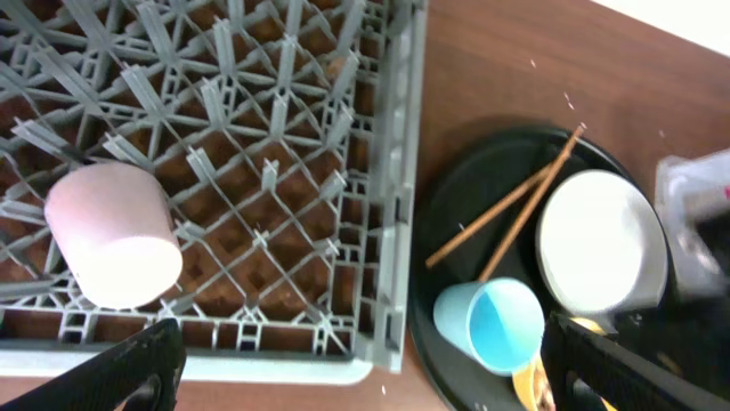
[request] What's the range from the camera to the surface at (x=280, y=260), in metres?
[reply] Roughly 0.343 m from the viewpoint.
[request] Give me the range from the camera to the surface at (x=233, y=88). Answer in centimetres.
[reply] Roughly 34.8 cm from the viewpoint.
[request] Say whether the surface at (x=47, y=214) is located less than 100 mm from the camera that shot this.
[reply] nope
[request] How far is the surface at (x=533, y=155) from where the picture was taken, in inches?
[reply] Somewhere near 17.8 in.
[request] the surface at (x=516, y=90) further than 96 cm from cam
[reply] nope
